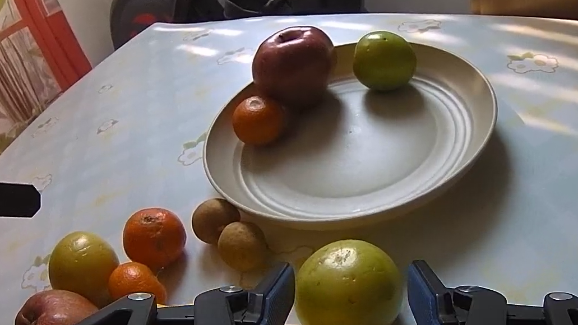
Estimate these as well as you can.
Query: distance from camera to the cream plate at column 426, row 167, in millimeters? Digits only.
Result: 251
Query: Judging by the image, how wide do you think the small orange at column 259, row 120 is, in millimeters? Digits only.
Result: 39
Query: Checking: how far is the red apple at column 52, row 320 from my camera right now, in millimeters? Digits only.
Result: 152
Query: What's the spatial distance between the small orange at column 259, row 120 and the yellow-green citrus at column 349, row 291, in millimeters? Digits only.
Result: 160
